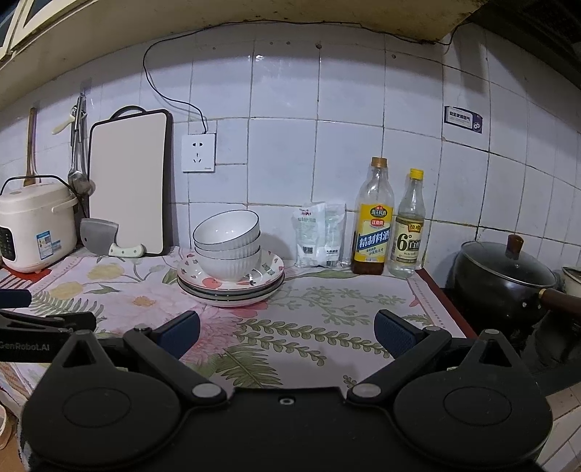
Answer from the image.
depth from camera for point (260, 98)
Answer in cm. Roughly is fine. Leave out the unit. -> 54
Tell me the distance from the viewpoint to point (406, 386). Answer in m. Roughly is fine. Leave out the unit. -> 0.05
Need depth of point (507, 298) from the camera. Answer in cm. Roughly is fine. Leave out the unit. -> 36
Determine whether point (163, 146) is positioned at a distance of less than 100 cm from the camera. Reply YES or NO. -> YES
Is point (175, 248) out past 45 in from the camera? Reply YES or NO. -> NO
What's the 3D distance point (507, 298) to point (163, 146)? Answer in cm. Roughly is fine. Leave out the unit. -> 79
